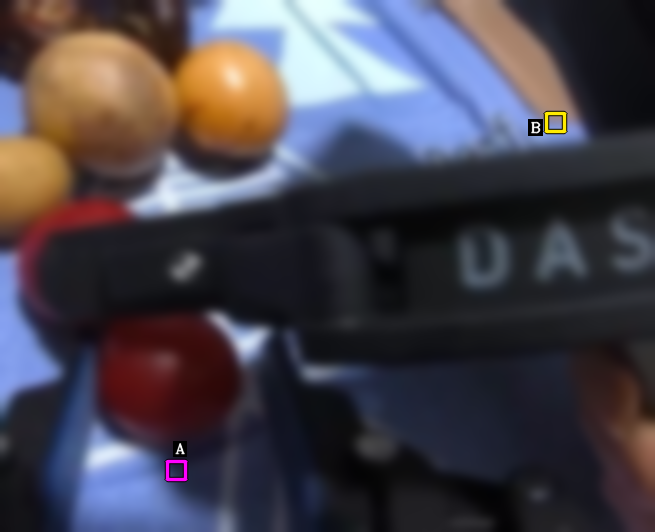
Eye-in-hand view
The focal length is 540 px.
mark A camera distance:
0.112 metres.
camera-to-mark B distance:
0.290 metres.
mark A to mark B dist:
0.278 metres.
